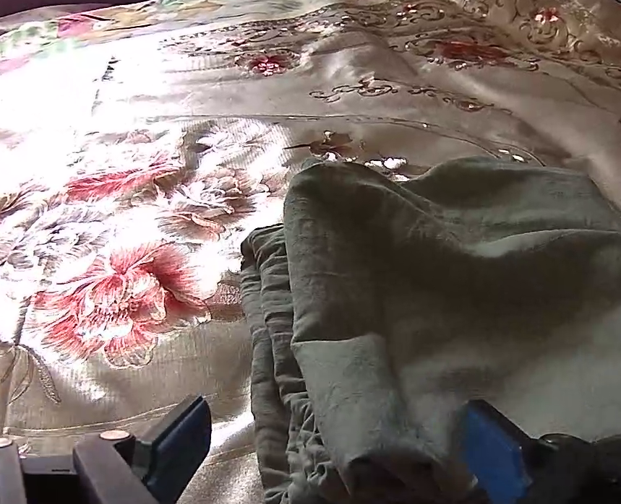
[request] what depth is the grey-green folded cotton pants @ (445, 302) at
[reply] 23.1 centimeters
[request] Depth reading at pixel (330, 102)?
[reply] 52.4 centimeters
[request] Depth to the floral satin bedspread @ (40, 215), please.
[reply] 37.2 centimeters
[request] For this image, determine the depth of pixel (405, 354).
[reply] 21.0 centimeters
